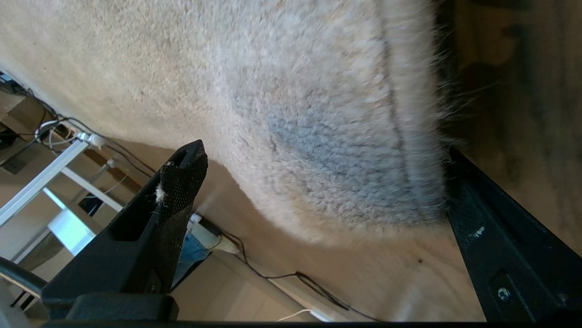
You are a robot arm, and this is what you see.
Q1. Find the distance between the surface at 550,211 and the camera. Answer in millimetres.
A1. 166

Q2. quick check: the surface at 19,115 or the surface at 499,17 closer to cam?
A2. surface at 499,17

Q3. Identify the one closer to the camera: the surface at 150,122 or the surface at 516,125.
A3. surface at 516,125

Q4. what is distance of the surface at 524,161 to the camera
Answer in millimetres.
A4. 151

